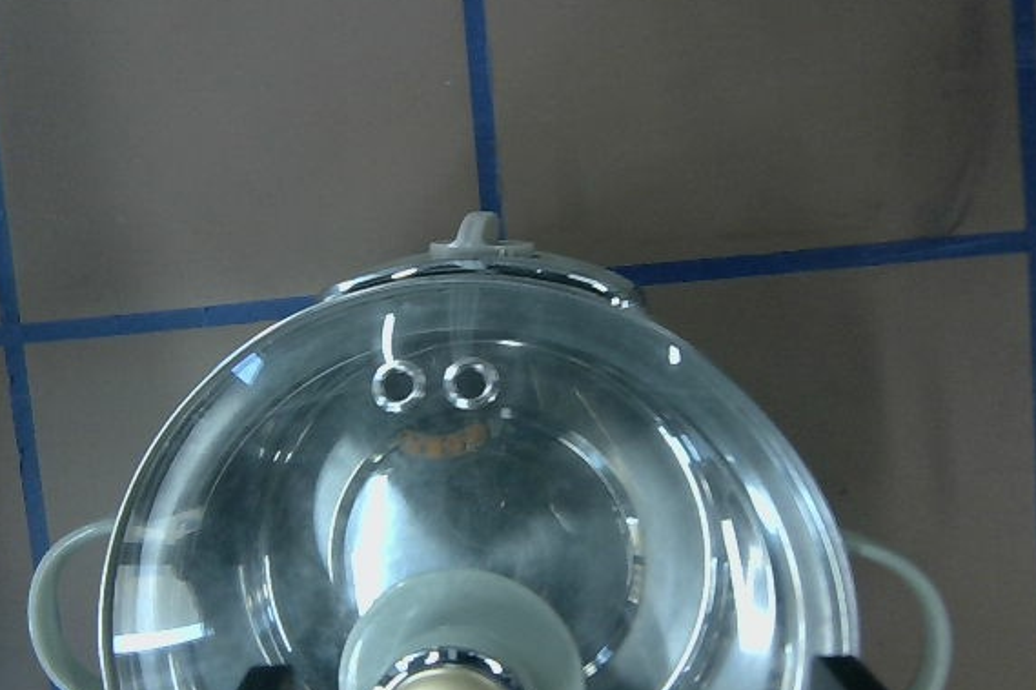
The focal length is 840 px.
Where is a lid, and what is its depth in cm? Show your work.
Position in the image: (445, 452)
Edges: (117, 527), (832, 527)
Size in the image = 832 - 117 = 715 px
Physical size: about 22.7 cm
Depth = focal length * physical size / size in the image = 840 * 22.7 / 715 = 26.7 cm
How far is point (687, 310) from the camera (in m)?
0.390
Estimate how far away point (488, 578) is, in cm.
23.9
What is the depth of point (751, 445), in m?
0.257
